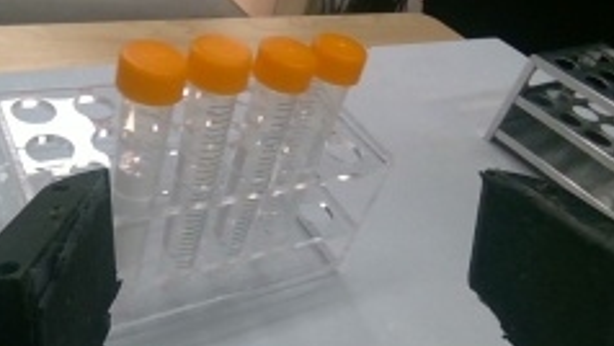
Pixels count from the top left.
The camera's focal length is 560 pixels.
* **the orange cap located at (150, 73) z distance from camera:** 0.160m.
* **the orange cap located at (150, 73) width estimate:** 0.019m.
